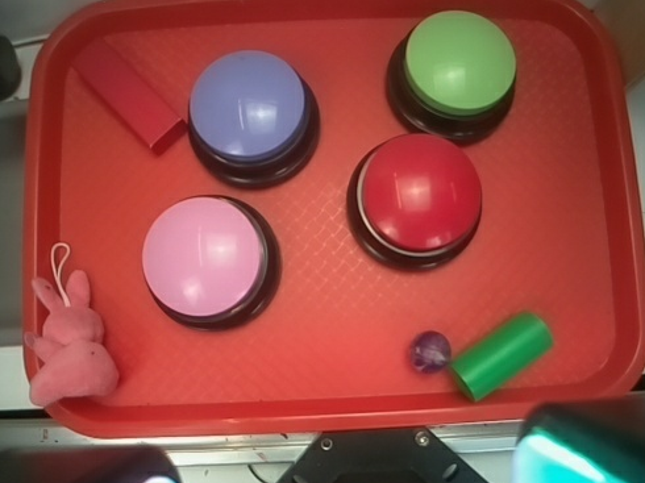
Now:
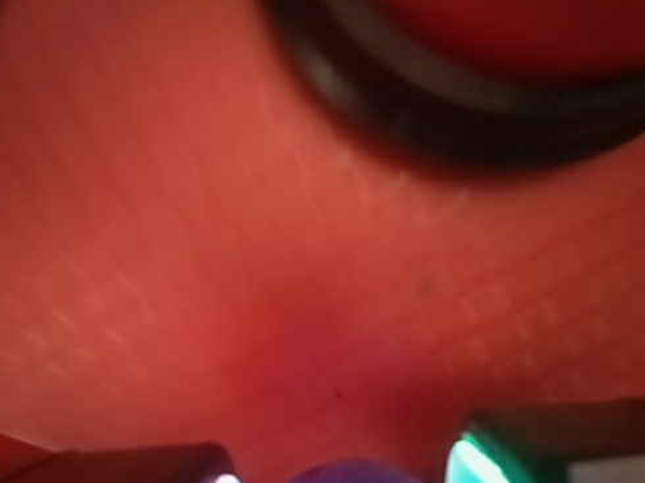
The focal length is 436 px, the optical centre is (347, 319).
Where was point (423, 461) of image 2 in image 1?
[453, 355]
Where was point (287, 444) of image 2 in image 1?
[409, 365]
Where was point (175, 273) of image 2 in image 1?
[360, 323]
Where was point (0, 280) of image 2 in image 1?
[305, 345]
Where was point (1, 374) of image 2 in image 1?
[312, 376]
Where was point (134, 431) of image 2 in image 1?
[360, 379]
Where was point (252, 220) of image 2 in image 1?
[377, 300]
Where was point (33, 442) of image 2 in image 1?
[327, 396]
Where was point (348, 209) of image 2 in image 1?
[402, 288]
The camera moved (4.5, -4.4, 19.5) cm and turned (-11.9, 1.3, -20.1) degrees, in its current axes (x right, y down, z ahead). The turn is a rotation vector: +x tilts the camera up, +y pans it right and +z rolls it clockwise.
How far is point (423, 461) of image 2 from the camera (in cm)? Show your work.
In image 1: (453, 355)
Lens distortion: small
With the camera's turn undone = (453, 355) rotated by (11.9, -1.3, 20.1) degrees = (439, 298)
Shift in y = 298 - 461 = -163 px
Pixels from centre = 298 - 319 = -21 px
Depth = (focal length * move down - pixels from centre * move ahead) / shift = (436 * (-4.4) - (-21) * 19.5) / (-163) = (-1918.4 - (-409.5)) / (-163) = -1508.9 / (-163) = 9.3 cm
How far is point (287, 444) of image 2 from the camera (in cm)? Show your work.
In image 1: (409, 365)
Lens distortion: small
With the camera's turn undone = (409, 365) rotated by (11.9, -1.3, 20.1) degrees = (395, 293)
Shift in y = 293 - 444 = -151 px
Pixels from centre = 293 - 319 = -26 px
Depth = (focal length * move down - pixels from centre * move ahead) / shift = (436 * (-4.4) - (-26) * 19.5) / (-151) = (-1918.4 - (-507)) / (-151) = -1411.4 / (-151) = 9.3 cm
